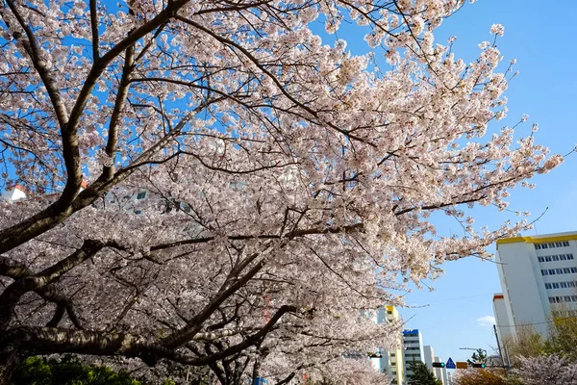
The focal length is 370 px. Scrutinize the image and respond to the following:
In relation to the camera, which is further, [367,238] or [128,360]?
[128,360]

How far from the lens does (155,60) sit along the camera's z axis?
4949 mm

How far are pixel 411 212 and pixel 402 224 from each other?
0.29 meters

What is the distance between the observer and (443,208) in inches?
192

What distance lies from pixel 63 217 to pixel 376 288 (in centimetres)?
518

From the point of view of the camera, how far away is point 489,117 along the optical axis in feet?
14.5

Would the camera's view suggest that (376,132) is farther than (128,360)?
No

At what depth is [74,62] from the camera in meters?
5.34

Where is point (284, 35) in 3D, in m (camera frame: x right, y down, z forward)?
(-0.04, -1.53, 3.63)

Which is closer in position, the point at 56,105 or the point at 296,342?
the point at 56,105

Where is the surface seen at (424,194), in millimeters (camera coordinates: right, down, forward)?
(1345, 24, 3678)

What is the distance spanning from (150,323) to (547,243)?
2291 inches

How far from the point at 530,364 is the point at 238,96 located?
57.0 ft

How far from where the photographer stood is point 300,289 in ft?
19.7

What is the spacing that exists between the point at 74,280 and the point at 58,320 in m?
2.61

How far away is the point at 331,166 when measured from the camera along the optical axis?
15.5 feet

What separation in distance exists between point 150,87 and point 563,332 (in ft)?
86.0

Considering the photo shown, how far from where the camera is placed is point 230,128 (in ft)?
19.7

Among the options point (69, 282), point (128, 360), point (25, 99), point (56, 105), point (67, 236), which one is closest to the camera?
point (56, 105)

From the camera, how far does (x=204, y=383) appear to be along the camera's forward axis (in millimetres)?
11164

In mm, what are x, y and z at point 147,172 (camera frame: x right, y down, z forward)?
(-2368, -331, 6254)

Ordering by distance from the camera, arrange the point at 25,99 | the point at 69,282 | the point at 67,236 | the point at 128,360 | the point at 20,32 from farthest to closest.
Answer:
the point at 128,360, the point at 67,236, the point at 69,282, the point at 25,99, the point at 20,32

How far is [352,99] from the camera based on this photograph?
3.26 m
